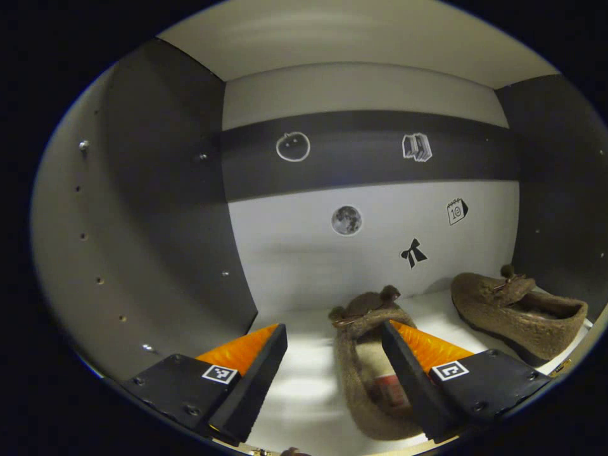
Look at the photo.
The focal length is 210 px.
**Question:** Work out how far the white shelf at column 300, row 380 is from the camera's viewpoint. Give it in mm.
**Answer:** 166 mm

**Question:** Relative to the camera, is the surface at column 228, row 264 nearer than the surface at column 492, row 294? Reply YES or NO.
**Answer:** NO

**Question:** Is the camera closer to the surface at column 202, row 166 than to the surface at column 244, row 340? Reply YES or NO.
**Answer:** NO

